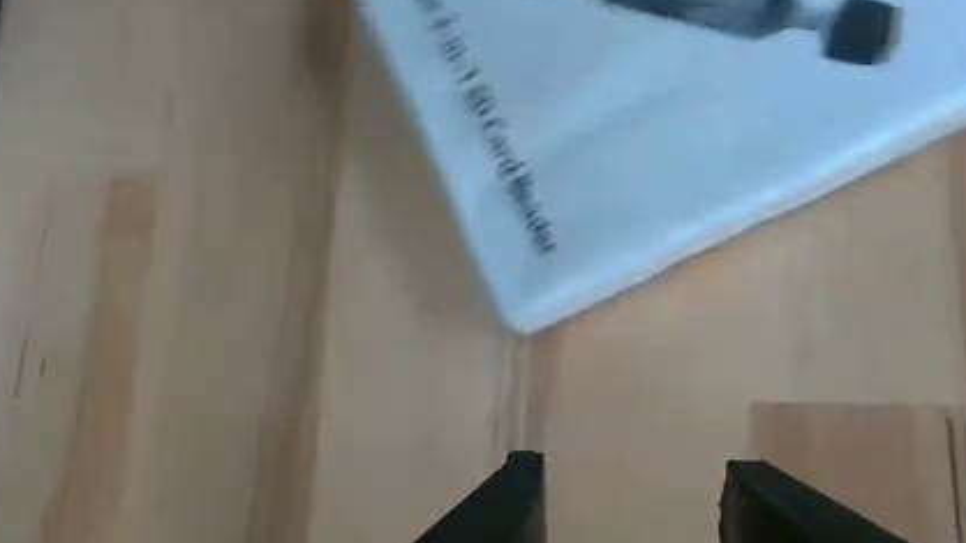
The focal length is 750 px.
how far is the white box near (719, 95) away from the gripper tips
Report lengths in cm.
7.5 centimetres.
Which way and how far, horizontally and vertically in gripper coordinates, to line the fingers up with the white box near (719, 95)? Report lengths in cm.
Right 1.7 centimetres / up 5.1 centimetres.
